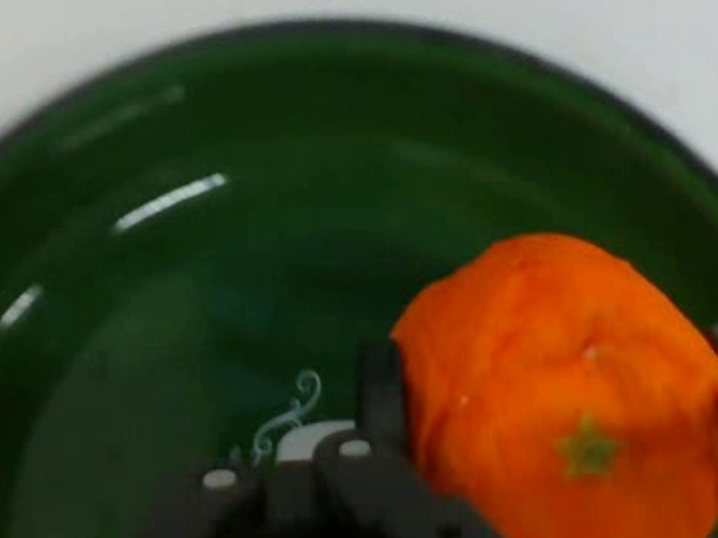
Along the camera's viewing axis, the green plate at (46,372) is 11 inches out.
Relative to the camera, the point at (290,376) sits at a depth of 11 inches.
Seen from the camera, the point at (519,297) lies at a depth of 7 inches.
The depth gap between the point at (663,314) and the farther point at (276,389) is 3 inches.
Measured from the camera, the point at (640,343) is 7 inches away.
The distance from the camera to the point at (583,383) is 7 inches.
